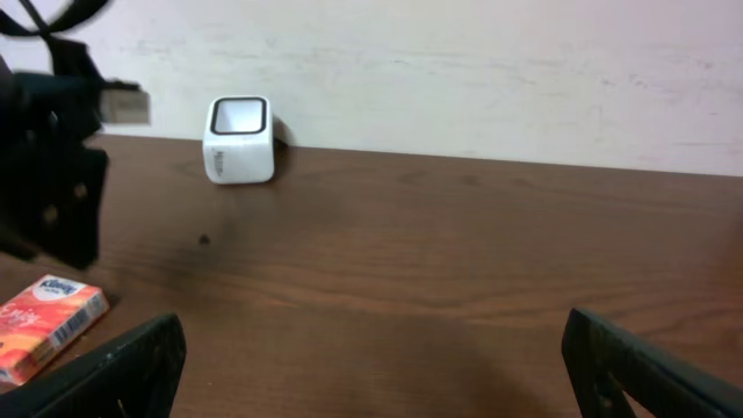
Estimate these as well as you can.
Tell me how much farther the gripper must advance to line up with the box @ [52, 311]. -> 14.4 cm
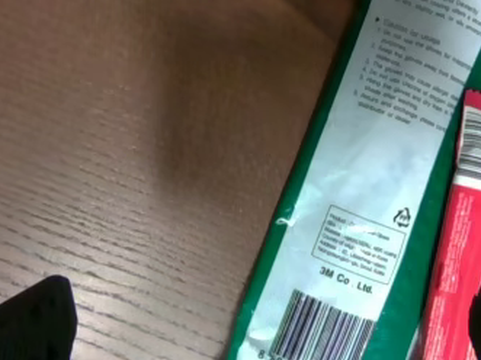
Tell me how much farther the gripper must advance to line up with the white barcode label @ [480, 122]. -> 10.7 cm
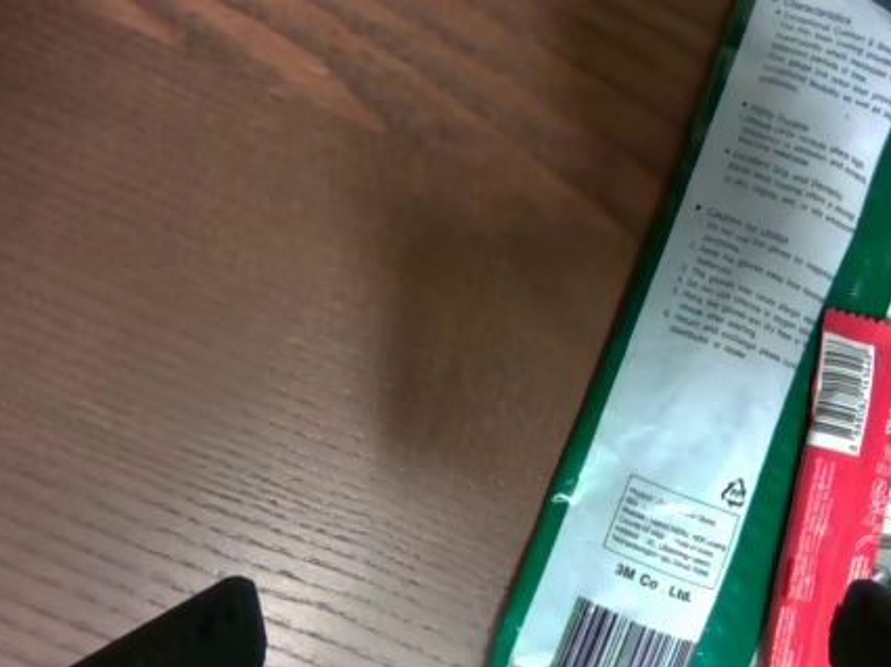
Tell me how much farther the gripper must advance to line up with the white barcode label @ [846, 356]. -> 10.7 cm
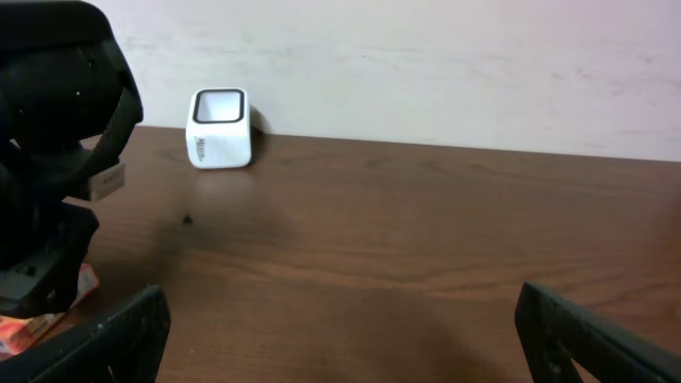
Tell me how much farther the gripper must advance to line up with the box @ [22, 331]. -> 11.0 cm
